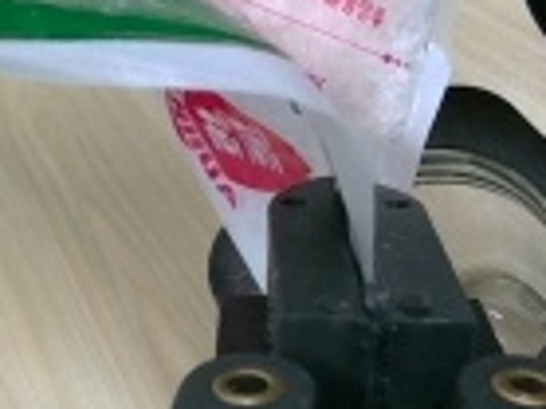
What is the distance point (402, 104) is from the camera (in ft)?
0.43

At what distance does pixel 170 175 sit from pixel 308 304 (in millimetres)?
231

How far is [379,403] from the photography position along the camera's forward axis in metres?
0.08

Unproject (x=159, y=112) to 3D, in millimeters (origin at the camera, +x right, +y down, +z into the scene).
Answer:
(-44, -36, 330)

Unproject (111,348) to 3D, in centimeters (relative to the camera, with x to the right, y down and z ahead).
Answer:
(-5.3, 4.7, 27.9)

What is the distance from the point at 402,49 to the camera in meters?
0.13

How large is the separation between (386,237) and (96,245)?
222mm

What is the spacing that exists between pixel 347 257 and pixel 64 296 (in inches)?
8.66

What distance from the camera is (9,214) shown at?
32.7 centimetres

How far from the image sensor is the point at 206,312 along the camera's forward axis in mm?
274

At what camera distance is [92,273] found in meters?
0.30

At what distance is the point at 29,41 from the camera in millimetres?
124

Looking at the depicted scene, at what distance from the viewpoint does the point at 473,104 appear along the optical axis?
0.18 metres

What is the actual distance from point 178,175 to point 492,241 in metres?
0.15

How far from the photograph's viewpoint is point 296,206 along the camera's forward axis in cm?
11.5

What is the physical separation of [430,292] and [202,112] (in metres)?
0.06

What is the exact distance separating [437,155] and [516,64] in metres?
0.12

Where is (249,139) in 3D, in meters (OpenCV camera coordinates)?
(-0.004, -0.010, 0.131)
